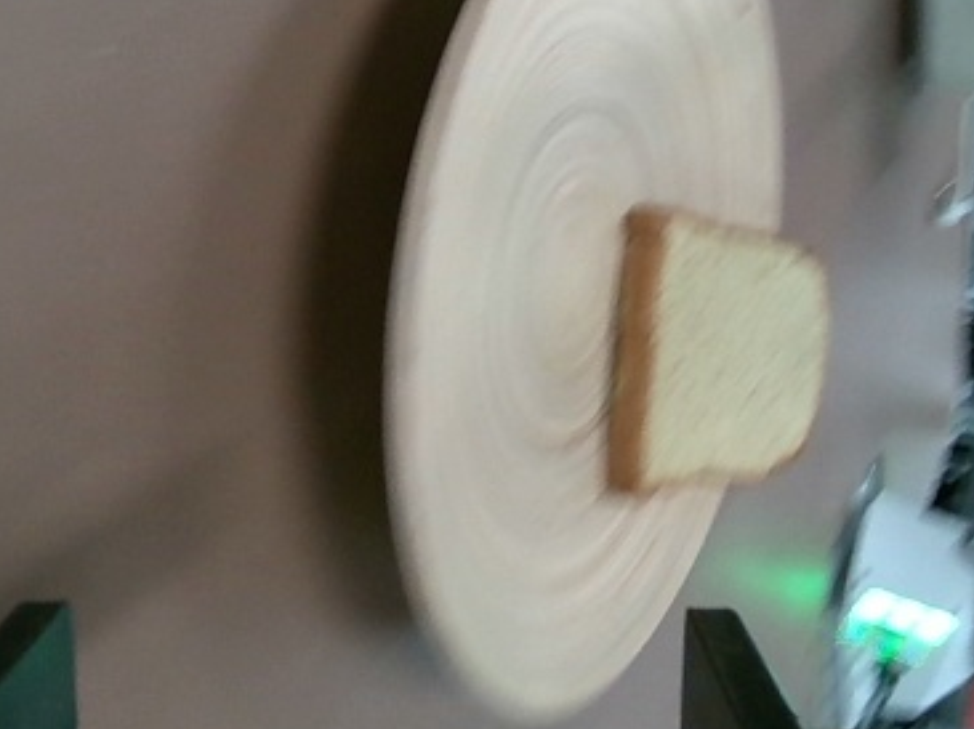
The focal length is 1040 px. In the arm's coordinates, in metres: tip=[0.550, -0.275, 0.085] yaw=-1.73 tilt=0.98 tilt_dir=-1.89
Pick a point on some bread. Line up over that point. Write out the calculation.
Bread: pixel (719, 304)
Going straight down, the gripper lands at: (37, 489)
Error right in the image: about 0.311 m
Error up in the image: about -0.034 m, ignoring height (the point only appears above the landing spot because of the viewpoint)
Image right, in the arm's axes = (cos(yaw), sin(yaw)) = (cos(-1.73), sin(-1.73)) = (-0.159, -0.987)
Image up, in the arm's axes = (-sin(yaw), cos(yaw)) = (0.987, -0.159)
Move = error right * image right + error up * image up = 0.311 * (-0.159, -0.987) + (-0.034) * (0.987, -0.159) = (-0.083, -0.302) m
Goal = tip + move = (0.550, -0.275) + (-0.083, -0.302) = (0.467, -0.577) m
Length of the move = sqrt((-0.083)^2 + (-0.302)^2) = 0.313 m
Lined up before moving (within 0.02 m)? 0.313 >= 0.02, so no
